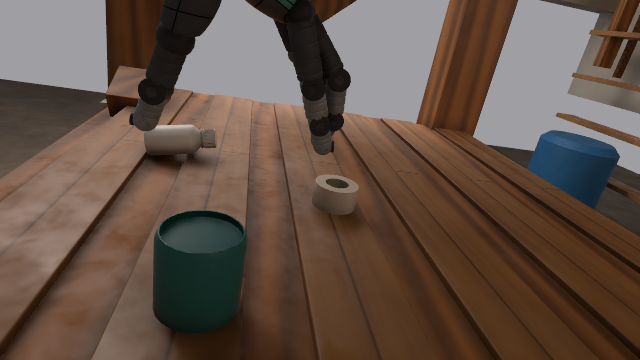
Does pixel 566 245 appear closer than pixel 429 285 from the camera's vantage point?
No

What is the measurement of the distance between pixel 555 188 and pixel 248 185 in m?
0.546

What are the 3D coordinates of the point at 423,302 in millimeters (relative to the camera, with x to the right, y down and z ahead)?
(90, 106, 341)

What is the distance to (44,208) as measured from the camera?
1.179 ft

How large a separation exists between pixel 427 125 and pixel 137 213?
801mm

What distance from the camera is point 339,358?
0.259 metres

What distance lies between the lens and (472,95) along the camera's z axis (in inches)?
38.55

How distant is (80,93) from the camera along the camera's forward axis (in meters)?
3.671

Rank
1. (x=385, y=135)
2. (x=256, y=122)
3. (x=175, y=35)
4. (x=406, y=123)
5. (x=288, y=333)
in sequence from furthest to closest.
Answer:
(x=406, y=123), (x=385, y=135), (x=256, y=122), (x=288, y=333), (x=175, y=35)

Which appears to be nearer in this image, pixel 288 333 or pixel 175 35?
pixel 175 35

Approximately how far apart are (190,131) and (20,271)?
0.276 meters

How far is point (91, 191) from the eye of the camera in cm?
40.2

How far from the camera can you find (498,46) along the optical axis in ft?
3.081

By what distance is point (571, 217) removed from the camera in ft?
1.887

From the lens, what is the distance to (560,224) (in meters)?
0.563

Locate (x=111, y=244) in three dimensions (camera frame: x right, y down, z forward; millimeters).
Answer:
(-180, 56, 340)

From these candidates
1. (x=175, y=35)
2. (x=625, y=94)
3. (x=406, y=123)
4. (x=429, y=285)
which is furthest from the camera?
(x=625, y=94)

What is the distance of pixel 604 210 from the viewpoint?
3.193 meters

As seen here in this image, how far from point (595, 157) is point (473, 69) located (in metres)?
1.768

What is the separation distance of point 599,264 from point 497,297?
18.7 centimetres

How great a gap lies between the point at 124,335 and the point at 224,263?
0.077m

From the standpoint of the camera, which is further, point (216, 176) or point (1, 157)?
point (1, 157)

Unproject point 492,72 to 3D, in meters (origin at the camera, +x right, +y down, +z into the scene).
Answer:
(0.422, -0.263, 0.963)
